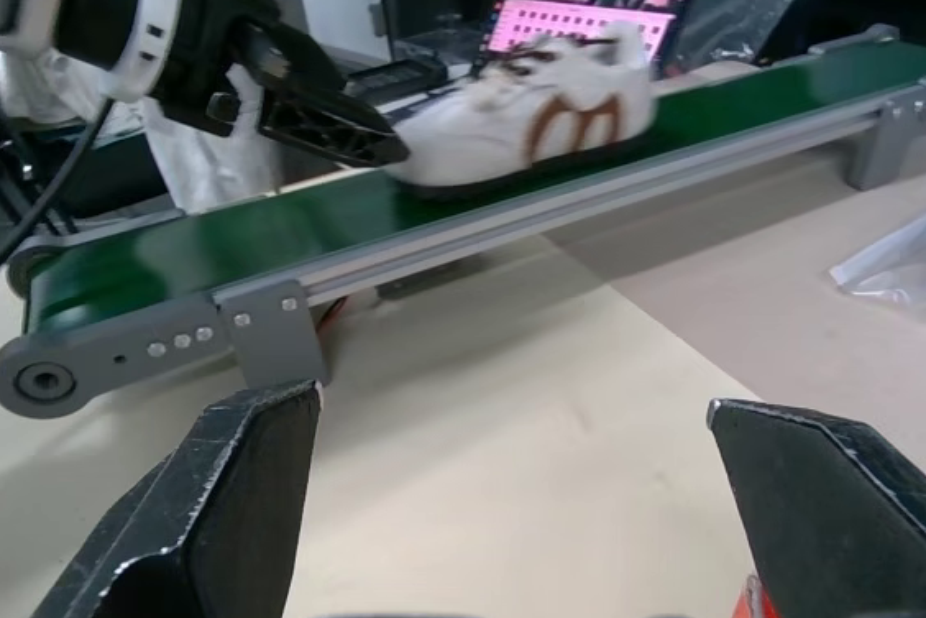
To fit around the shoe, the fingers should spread 5.8 cm.
